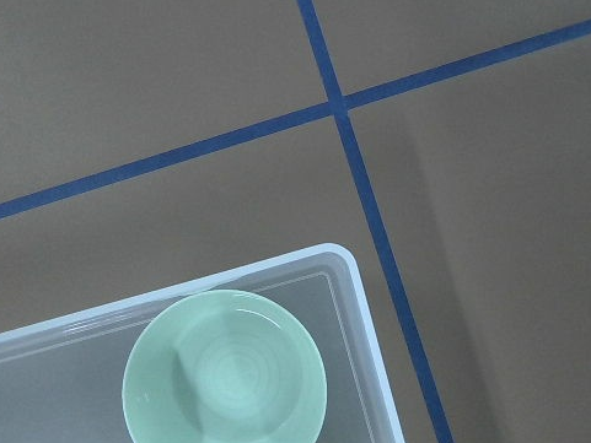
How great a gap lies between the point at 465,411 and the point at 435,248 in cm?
10.9

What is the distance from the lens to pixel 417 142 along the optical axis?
0.387 metres

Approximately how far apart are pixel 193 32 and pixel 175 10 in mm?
21

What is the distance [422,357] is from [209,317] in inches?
5.64

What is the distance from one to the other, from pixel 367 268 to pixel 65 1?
28.1 cm

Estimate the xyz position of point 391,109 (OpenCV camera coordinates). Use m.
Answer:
(0.066, -0.077, 0.389)

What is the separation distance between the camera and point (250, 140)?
1.289ft

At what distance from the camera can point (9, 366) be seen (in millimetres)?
390

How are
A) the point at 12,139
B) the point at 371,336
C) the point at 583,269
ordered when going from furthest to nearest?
the point at 12,139
the point at 583,269
the point at 371,336

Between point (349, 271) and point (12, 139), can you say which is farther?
point (12, 139)

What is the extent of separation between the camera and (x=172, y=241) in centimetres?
39.1

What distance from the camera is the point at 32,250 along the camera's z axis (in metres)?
0.396

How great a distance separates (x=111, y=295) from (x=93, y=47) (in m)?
0.172

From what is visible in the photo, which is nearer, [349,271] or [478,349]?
[349,271]

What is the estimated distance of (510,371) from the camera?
1.227ft

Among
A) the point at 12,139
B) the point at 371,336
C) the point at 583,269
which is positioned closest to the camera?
the point at 371,336

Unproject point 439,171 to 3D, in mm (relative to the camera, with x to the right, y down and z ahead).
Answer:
(98, -34, 385)

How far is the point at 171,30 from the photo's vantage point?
400 mm

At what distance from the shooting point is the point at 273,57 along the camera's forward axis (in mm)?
396

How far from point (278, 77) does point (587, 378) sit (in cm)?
29.0

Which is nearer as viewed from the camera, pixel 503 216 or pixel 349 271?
pixel 349 271

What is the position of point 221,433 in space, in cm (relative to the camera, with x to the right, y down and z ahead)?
(-4.8, 13.8, 37.5)

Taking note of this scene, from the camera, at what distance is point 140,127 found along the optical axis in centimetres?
39.7
